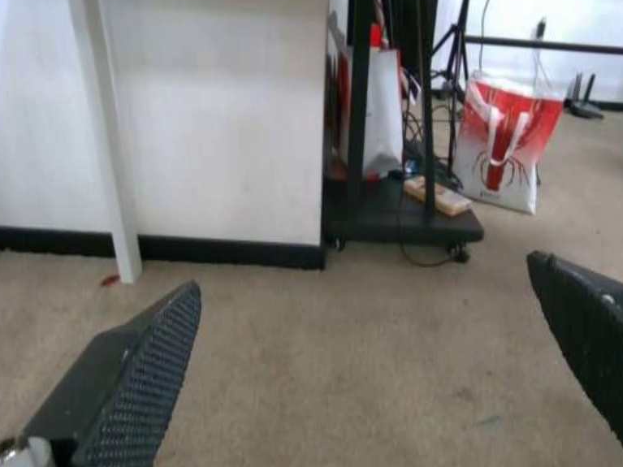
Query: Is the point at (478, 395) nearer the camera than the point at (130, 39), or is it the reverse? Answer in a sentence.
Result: Comparing the point at (478, 395) and the point at (130, 39), the smaller distance from the camera belongs to the point at (478, 395).
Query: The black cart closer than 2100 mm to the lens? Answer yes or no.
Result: yes
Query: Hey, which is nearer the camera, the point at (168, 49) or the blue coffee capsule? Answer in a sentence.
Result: I can't spot any blue coffee capsule.
